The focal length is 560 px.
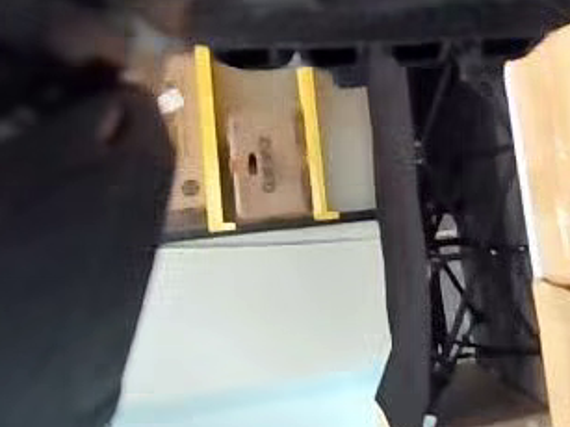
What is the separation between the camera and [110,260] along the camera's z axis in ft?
0.206

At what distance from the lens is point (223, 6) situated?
6.5cm

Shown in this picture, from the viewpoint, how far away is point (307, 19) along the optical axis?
69 millimetres

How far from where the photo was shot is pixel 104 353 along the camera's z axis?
0.068 meters

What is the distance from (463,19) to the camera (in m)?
0.067

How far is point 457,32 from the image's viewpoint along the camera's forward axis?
7.1 centimetres

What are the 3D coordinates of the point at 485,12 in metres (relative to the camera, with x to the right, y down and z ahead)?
(0.024, -0.024, 0.065)

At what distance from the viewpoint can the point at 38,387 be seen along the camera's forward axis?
0.196 feet

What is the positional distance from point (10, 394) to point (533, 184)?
0.536m

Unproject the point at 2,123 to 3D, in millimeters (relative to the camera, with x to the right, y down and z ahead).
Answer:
(-23, -7, 46)

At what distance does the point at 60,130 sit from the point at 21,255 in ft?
0.039

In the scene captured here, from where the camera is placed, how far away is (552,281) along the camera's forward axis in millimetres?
515

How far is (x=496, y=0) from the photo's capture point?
0.204 feet

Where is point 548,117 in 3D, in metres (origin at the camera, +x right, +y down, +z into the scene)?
(0.232, -0.084, 0.477)
